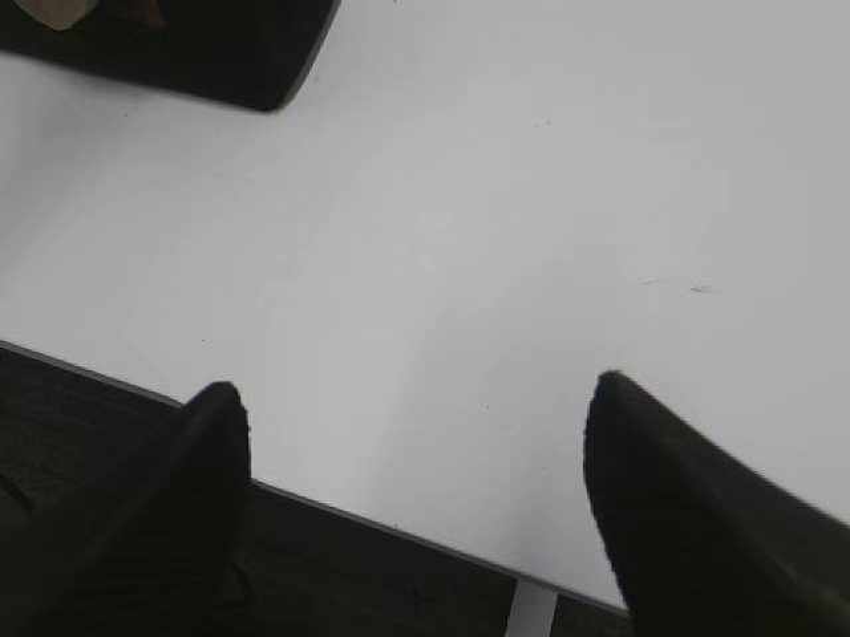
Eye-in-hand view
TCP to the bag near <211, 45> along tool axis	324 mm.
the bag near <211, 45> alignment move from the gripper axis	Left by 119 mm, up by 46 mm.
